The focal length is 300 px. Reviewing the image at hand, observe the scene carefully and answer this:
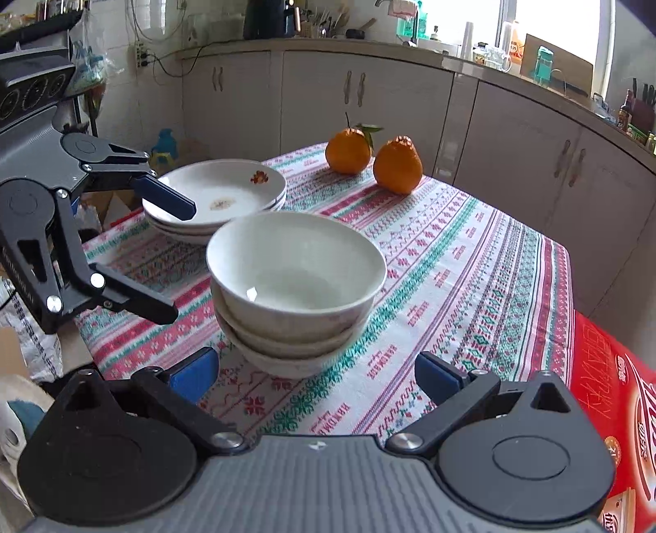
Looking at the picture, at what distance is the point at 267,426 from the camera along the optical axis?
0.191 meters

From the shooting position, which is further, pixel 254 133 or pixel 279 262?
pixel 254 133

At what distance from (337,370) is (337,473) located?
0.618 feet

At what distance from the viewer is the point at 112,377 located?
19.7cm

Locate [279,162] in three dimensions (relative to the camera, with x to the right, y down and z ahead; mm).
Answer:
(-71, -220, 532)

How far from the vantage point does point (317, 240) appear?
22.2 cm

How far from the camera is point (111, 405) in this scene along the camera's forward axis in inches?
2.45

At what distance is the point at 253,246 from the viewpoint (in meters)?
0.217

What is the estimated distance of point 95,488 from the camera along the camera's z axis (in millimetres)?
32

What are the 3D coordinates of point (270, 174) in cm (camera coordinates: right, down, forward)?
(-6.4, -14.5, 39.4)

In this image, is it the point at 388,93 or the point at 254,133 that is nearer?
the point at 388,93

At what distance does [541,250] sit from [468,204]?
15.6 centimetres

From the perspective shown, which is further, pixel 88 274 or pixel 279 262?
pixel 279 262

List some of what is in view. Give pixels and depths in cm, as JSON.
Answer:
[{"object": "patterned tablecloth", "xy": [451, 262], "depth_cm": 35.0}]

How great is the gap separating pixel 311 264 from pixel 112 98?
5.838 ft

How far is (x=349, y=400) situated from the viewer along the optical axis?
212 mm

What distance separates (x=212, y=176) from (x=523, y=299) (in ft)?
1.475

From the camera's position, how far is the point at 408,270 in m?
0.330
